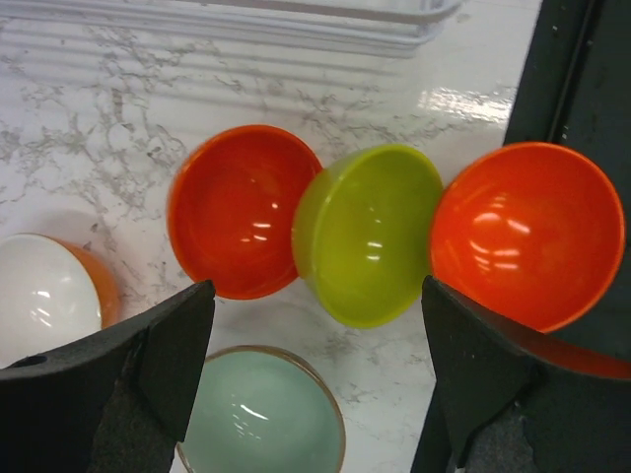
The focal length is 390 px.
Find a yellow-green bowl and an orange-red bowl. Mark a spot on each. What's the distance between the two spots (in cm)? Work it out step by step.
Yellow-green bowl: pixel (362, 221), depth: about 25.5 cm
Orange-red bowl: pixel (238, 189), depth: about 26.0 cm
Difference in the image plane: about 8.6 cm
Depth difference = 26.0 - 25.5 = 0.5 cm
Straight-line distance = sqrt(difference in the image plane^2 + depth difference^2) = sqrt(8.6^2 + 0.5^2) = 8.6 cm
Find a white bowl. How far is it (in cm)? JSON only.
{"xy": [49, 300], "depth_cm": 32.3}
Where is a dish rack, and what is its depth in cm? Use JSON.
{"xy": [369, 27], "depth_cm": 27.2}
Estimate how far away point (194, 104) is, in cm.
30.2
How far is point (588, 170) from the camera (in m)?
0.213
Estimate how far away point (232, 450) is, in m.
0.286
